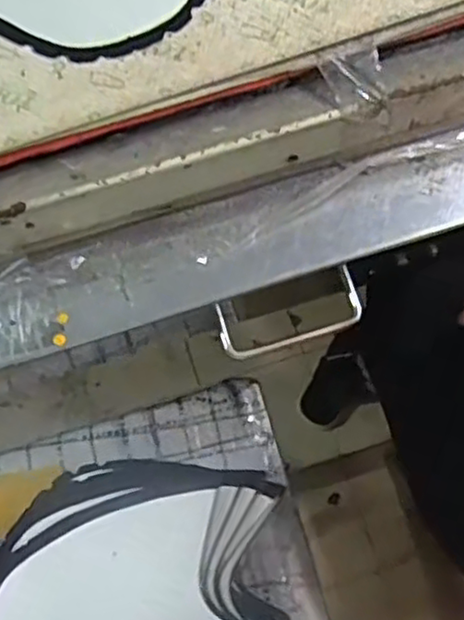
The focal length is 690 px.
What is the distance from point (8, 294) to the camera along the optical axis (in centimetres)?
47.5

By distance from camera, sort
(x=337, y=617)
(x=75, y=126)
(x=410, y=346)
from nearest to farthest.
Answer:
(x=75, y=126) < (x=410, y=346) < (x=337, y=617)

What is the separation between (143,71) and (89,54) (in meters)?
0.037

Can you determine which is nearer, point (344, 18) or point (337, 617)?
point (344, 18)

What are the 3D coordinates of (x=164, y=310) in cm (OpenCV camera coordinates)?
(-4.6, 0.1, 47.5)

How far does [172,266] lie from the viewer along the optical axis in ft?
1.579

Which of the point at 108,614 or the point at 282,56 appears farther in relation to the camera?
the point at 108,614

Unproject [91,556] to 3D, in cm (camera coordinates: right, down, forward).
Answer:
(-9.9, 17.5, 48.4)

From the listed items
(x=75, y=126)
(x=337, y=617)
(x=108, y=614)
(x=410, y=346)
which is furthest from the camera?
(x=337, y=617)

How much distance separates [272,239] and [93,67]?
158 millimetres

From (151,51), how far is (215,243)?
0.422 ft

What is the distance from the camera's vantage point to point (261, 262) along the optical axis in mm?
475

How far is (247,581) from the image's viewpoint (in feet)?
1.939

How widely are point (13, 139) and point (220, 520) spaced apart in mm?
286

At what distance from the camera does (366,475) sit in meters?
1.193

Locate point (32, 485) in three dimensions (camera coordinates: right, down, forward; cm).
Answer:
(-18.1, 16.0, 62.5)

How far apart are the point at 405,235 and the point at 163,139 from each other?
0.584 ft

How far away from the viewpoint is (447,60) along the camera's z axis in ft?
1.425

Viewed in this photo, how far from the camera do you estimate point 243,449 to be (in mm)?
629

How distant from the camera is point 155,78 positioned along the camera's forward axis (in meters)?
0.422

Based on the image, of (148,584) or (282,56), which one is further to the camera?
(148,584)

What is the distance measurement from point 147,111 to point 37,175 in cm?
7.8

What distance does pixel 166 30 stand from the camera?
433 mm
